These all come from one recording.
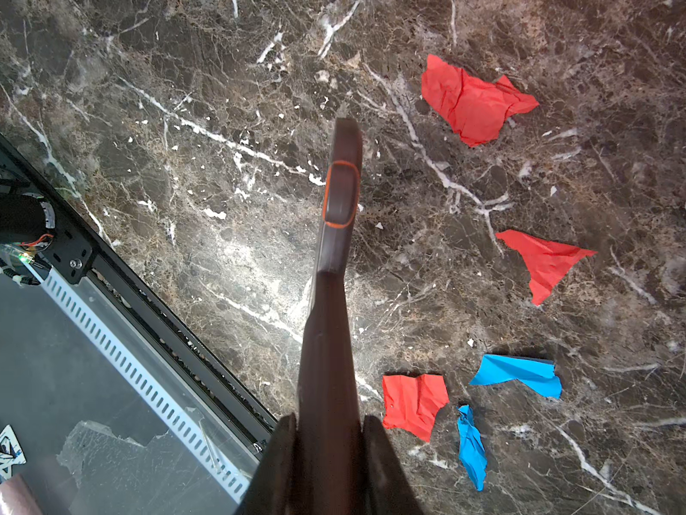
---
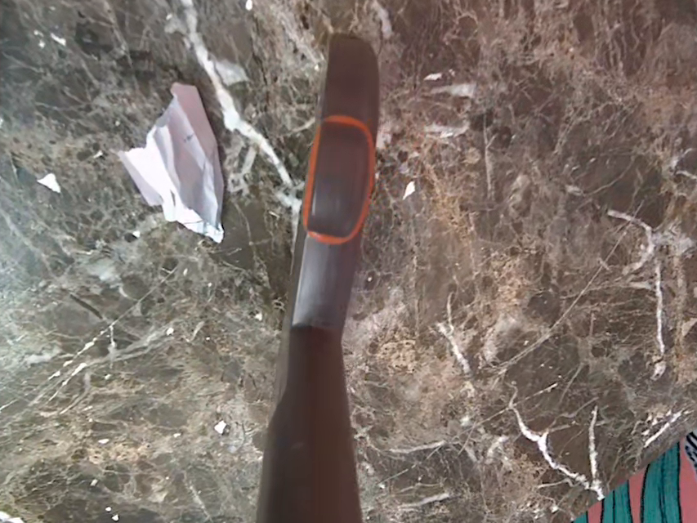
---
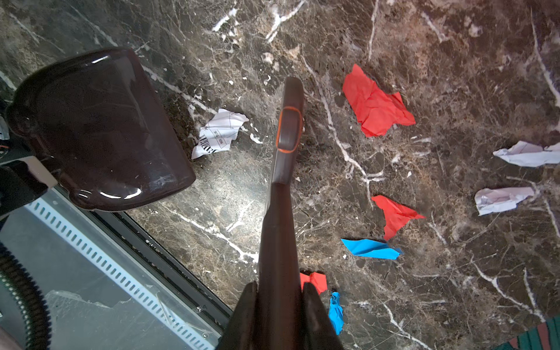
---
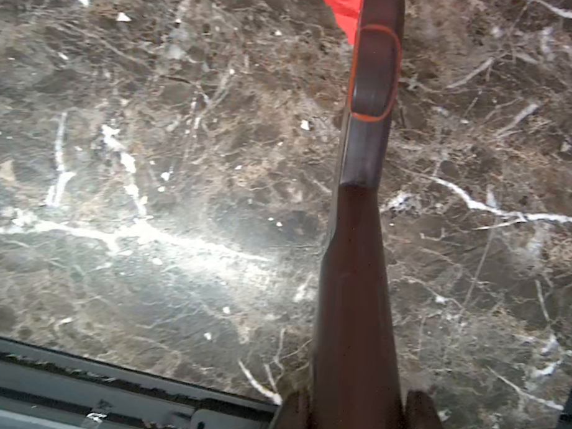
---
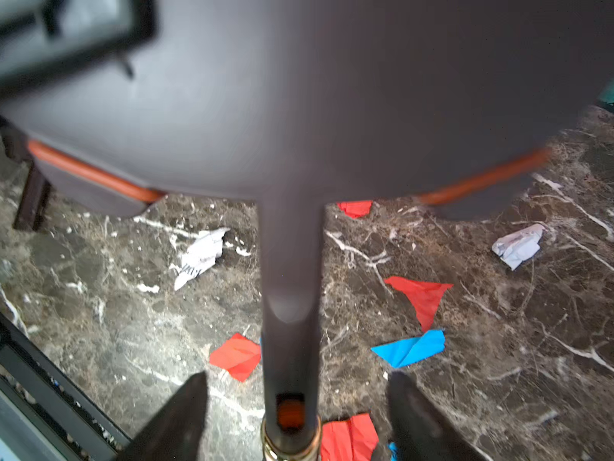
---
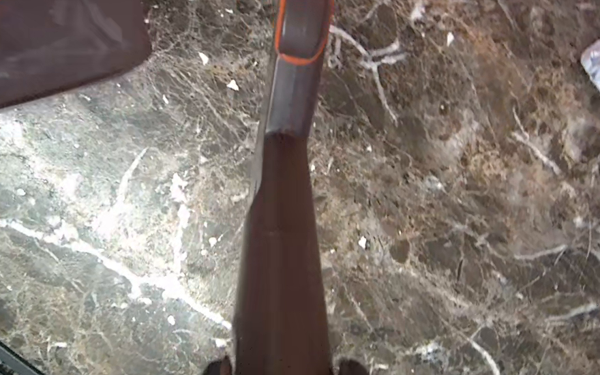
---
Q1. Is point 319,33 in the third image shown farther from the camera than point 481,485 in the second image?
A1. No.

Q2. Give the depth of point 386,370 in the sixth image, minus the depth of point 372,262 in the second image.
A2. 95 mm.

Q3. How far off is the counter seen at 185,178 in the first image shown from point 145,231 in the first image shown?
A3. 90 mm.

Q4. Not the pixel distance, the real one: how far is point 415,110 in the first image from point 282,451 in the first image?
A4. 311 mm.

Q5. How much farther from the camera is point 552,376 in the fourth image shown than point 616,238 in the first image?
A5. 92 mm.

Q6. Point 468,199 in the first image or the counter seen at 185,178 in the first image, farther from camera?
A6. The counter seen at 185,178 in the first image.

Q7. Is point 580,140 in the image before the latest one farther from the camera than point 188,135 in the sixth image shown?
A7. Yes.

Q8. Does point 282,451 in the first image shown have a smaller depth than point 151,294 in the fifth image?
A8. Yes.

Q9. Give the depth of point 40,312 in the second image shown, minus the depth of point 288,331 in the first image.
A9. -111 mm.

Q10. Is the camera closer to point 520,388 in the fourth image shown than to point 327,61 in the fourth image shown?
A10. No.

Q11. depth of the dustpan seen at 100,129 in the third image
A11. 236 mm.

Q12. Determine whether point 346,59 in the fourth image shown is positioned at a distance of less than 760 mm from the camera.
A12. Yes.

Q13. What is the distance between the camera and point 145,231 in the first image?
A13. 374 mm.

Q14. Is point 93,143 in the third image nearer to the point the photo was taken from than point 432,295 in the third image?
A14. Yes.

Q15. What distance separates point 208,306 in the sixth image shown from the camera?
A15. 365 mm.

